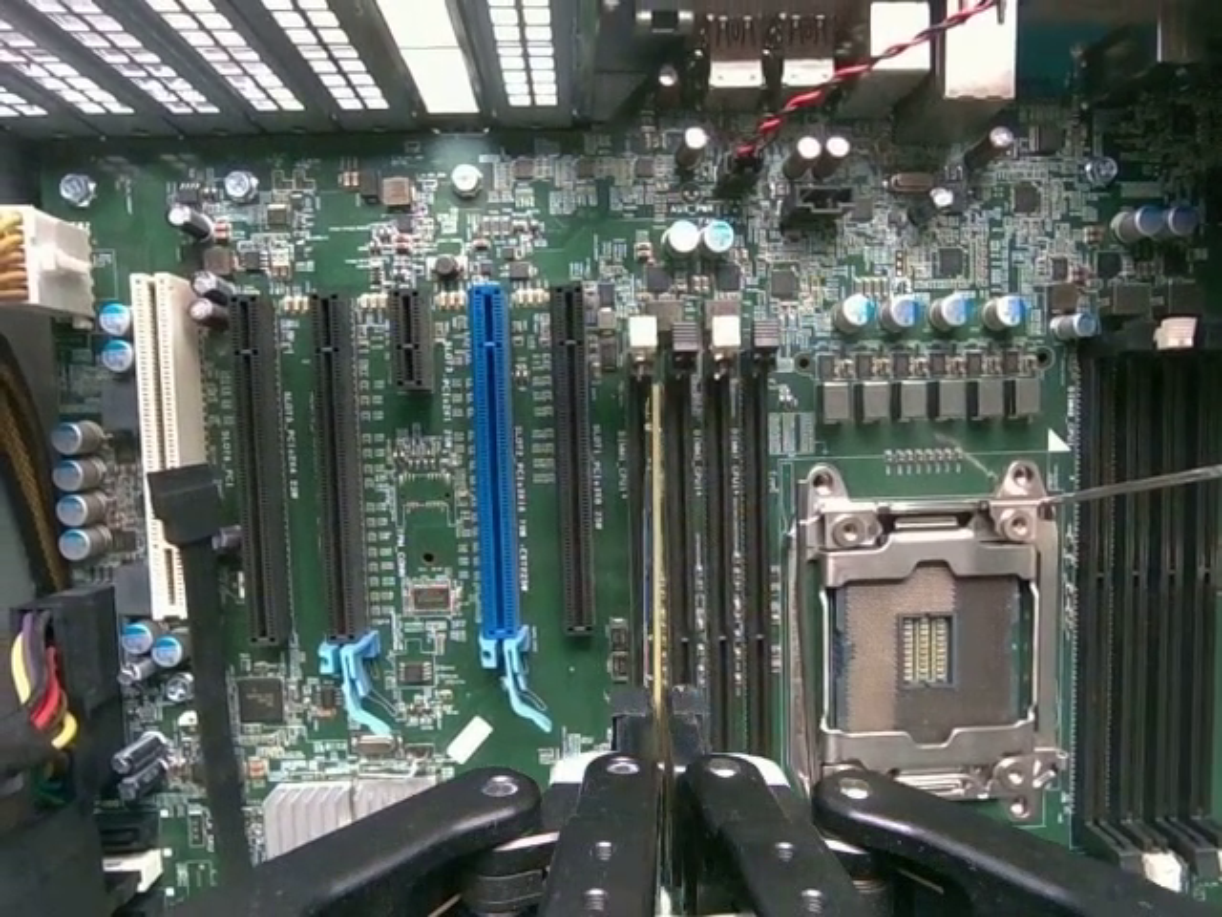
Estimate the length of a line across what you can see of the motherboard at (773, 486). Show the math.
Real size ≈ 29.7 cm
Edges: (66, 525), (1183, 464)
Apparent size = √((1183 − 66)² + (525 − 464)²) = 1119 px
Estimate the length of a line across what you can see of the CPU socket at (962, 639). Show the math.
Real size ≈ 6.8 cm
Edges: (819, 644), (1057, 637)
Apparent size = √((1057 − 819)² + (644 − 637)²) = 238 px
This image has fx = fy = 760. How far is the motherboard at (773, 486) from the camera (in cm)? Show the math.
Distance from the camera = focal length × real size ÷ apparent size = 760 × 29.7 ÷ 1119 = 20.2 cm
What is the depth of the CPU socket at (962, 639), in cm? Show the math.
Distance from the camera = focal length × real size ÷ apparent size = 760 × 6.8 ÷ 238 = 21.7 cm
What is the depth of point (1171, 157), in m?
0.202
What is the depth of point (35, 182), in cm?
19.1
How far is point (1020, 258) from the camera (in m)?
0.202
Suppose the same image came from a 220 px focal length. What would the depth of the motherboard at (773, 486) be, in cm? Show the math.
Distance from the camera = focal length × real size ÷ apparent size = 220 × 29.7 ÷ 1119 = 5.8 cm
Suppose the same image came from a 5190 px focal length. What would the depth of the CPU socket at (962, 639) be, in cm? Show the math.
Distance from the camera = focal length × real size ÷ apparent size = 5190 × 6.8 ÷ 238 = 148.3 cm
